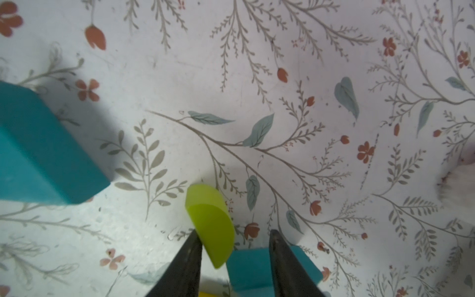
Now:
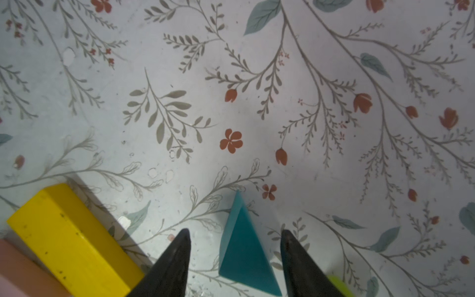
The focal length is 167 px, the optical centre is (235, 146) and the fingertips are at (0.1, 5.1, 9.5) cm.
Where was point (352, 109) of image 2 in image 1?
out of view
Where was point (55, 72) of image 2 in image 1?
out of view
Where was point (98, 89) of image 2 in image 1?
out of view
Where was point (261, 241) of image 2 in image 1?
[94, 159]
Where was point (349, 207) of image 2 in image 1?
[208, 98]
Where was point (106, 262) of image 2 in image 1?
out of view
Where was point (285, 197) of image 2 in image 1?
[115, 95]
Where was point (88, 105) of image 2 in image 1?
out of view
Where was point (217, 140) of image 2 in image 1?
out of view
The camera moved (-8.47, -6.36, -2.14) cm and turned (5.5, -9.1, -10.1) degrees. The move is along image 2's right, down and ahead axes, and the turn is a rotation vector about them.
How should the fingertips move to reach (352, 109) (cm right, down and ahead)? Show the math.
Match in image 1: out of view, so can't triangulate
Depth by eye ≈ 12.9 cm
Right of the camera ≈ 9.1 cm
Down from the camera ≈ -2.7 cm
Offset = (right, down, depth) − fingertips = (9.1, -2.7, 12.9) − (0.1, 5.1, 9.5) = (9.0, -7.8, 3.4) cm
Between the fingers? no
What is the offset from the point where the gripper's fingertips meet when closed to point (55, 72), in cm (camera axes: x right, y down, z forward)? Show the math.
Match in image 1: out of view, so can't triangulate
Depth by eye ≈ 11.5 cm
Right of the camera ≈ -12.4 cm
Down from the camera ≈ -4.8 cm
Offset = (right, down, depth) − fingertips = (-12.4, -4.8, 11.5) − (0.1, 5.1, 9.5) = (-12.5, -9.9, 2.0) cm
Between the fingers? no
